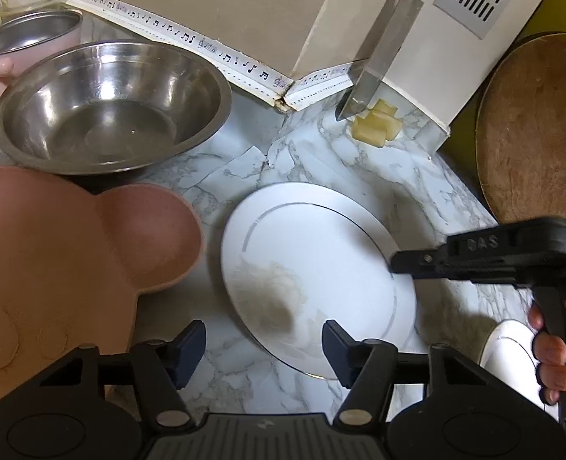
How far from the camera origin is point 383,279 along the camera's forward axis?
0.805 feet

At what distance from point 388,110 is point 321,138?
0.126 meters

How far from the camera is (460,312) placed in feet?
0.898

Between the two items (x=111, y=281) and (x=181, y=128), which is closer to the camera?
(x=111, y=281)

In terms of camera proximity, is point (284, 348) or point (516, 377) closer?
point (284, 348)

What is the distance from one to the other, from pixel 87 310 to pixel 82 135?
164mm

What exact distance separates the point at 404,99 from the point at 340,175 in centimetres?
20.3

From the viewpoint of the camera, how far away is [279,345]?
0.185 meters

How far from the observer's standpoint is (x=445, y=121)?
0.398 meters

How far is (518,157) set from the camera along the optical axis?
35.3 cm

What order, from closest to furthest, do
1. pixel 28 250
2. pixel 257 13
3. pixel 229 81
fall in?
pixel 28 250, pixel 257 13, pixel 229 81

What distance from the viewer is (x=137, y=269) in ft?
0.540

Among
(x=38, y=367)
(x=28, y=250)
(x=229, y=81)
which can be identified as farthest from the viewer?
(x=229, y=81)

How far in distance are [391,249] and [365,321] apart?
74 millimetres

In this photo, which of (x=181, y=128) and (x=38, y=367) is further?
(x=181, y=128)

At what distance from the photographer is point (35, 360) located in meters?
0.120

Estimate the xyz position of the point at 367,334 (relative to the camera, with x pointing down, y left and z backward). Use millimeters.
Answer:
(75, -63, -214)

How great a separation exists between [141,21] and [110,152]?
179 millimetres

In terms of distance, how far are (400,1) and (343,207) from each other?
242mm

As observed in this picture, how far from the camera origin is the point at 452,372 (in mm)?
79

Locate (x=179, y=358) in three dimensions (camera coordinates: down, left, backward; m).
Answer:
(0.043, 0.034, -0.094)

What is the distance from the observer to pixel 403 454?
0.143 ft

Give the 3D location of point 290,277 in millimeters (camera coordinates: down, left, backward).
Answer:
(33, -5, -219)
